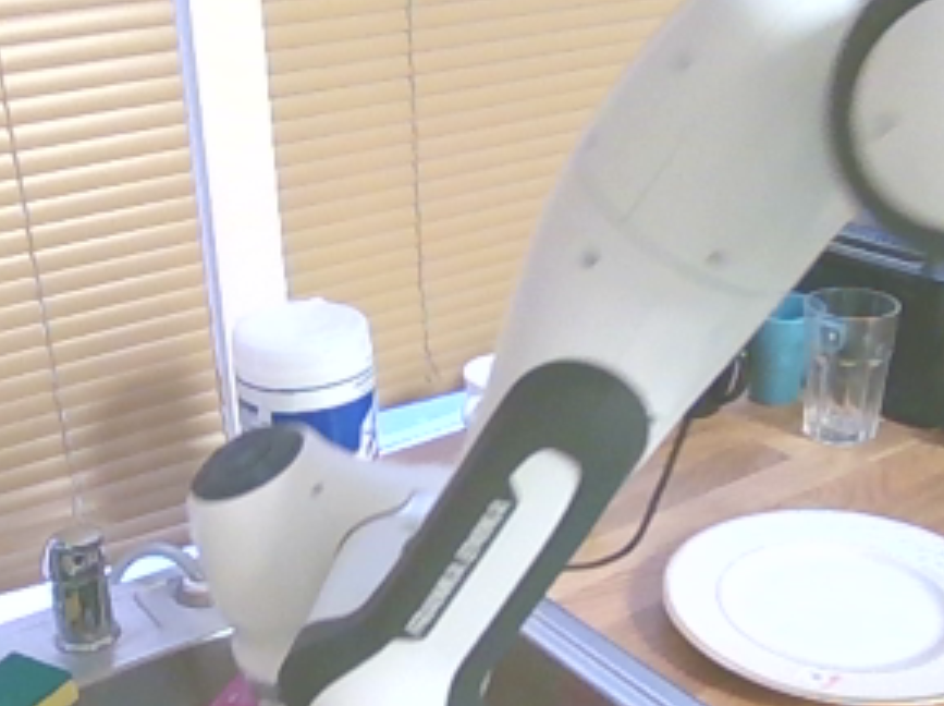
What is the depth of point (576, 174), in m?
0.52
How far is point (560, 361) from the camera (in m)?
0.51
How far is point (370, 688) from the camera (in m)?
0.58
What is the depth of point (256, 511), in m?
0.66
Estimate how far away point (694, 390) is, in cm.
52.3
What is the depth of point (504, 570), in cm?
54.4
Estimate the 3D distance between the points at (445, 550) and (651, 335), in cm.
12.6
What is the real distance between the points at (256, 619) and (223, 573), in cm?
3.2
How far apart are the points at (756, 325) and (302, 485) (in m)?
0.25
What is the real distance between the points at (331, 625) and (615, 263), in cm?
22.1
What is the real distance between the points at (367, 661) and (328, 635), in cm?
2.5
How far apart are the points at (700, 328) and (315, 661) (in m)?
0.23
